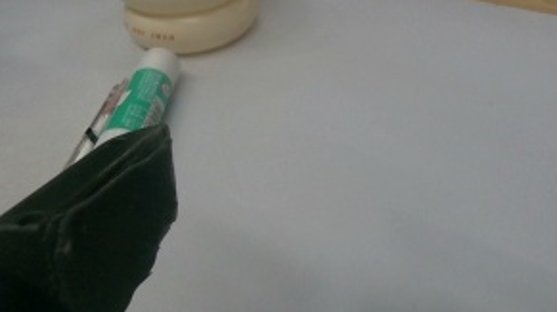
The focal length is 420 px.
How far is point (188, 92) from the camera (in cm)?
28.0
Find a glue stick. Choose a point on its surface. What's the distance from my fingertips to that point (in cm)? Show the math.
Where the fingertips would meet: pixel (367, 142), depth: about 11.2 cm
Glue stick: pixel (154, 81), depth: about 25.1 cm
Ahead = object depth - fingertip depth = 25.1 - 11.2 = 13.9 cm
Right of the fingertips: about -11.8 cm
Down from the fingertips: about -2.9 cm
Straight-line distance = sqrt(ahead^2 + right^2 + down^2) = sqrt(13.9^2 + (-11.8)^2 + (-2.9)^2) = 18.5 cm
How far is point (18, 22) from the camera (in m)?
0.364
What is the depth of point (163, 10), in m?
0.286
